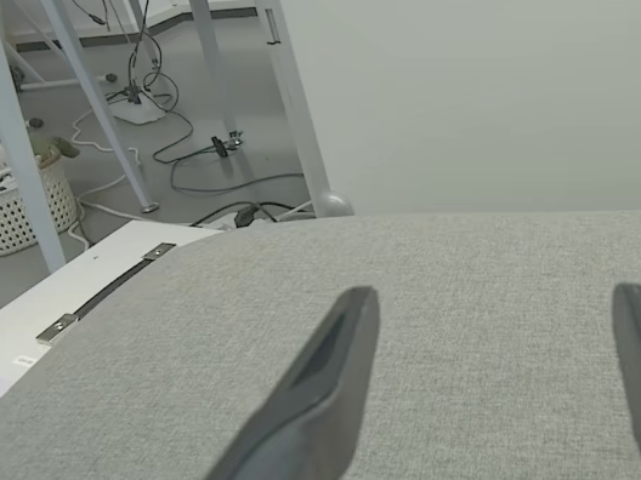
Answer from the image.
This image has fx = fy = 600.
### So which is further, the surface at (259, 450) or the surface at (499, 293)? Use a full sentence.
Of the surface at (259, 450) and the surface at (499, 293), the more distant from the viewpoint is the surface at (499, 293).

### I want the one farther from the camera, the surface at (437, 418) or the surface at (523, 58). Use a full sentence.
Of the surface at (437, 418) and the surface at (523, 58), the more distant from the viewpoint is the surface at (523, 58).

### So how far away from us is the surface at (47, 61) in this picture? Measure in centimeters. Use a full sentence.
Relative to the camera, the surface at (47, 61) sits at a depth of 287.6 centimeters.

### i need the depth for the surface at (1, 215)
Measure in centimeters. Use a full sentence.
Along the camera's viewing axis, the surface at (1, 215) is 138.5 centimeters out.

